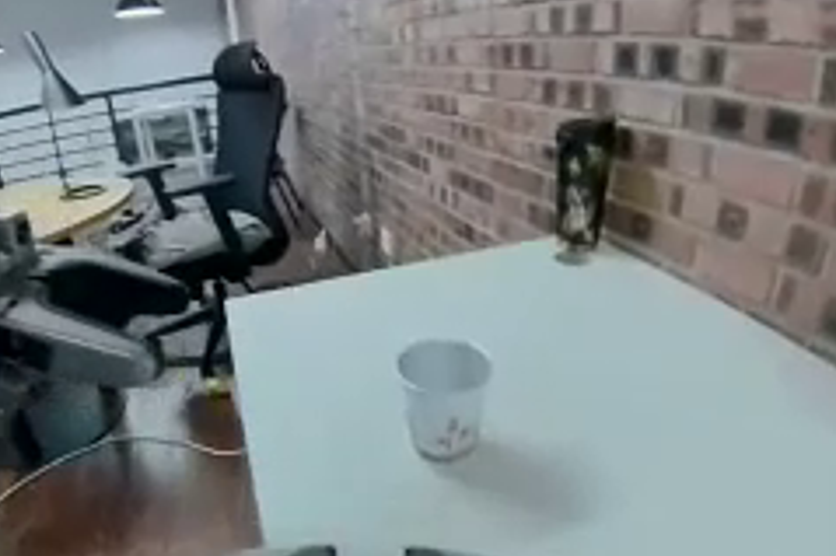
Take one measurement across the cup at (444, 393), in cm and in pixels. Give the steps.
Physical span ≈ 10.0 cm
Edge pixels: (444, 340), (444, 463)
Span in the image = 463 - 340 = 123 px
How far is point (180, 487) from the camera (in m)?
1.452
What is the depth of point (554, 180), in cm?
92.8
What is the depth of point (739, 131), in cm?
54.2
